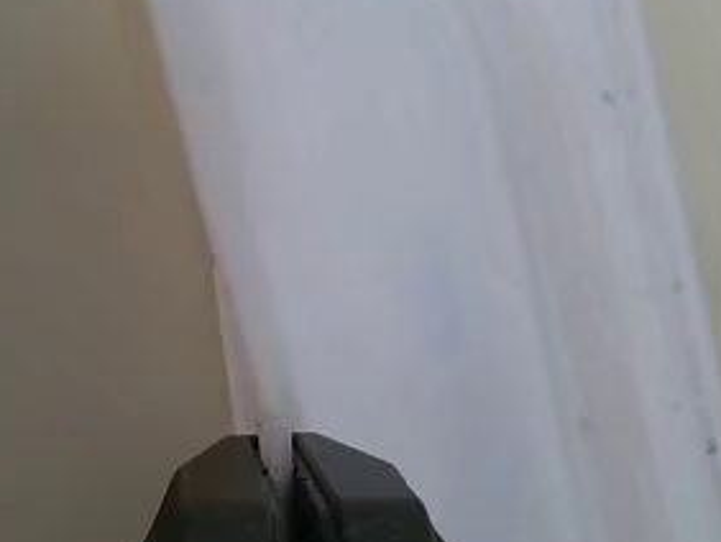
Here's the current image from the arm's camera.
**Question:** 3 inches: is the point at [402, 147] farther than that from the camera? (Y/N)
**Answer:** Y

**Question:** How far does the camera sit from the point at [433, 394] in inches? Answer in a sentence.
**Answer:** From the viewpoint of this photo, the point at [433, 394] is 5.2 inches away.

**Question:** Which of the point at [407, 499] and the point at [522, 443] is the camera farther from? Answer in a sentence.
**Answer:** Out of the point at [407, 499] and the point at [522, 443], the one further from the camera is the point at [522, 443].

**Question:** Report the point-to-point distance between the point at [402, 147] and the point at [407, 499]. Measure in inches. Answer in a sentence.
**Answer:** The actual distance between the point at [402, 147] and the point at [407, 499] is close to 2.8 inches.

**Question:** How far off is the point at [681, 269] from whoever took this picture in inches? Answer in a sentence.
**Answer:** The range from the camera to the point at [681, 269] is 6.8 inches.

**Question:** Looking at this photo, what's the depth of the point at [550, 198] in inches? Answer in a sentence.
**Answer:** The depth of the point at [550, 198] is 6.2 inches.

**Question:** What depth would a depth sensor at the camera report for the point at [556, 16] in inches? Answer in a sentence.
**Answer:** The camera is separated from the point at [556, 16] by 6.7 inches.

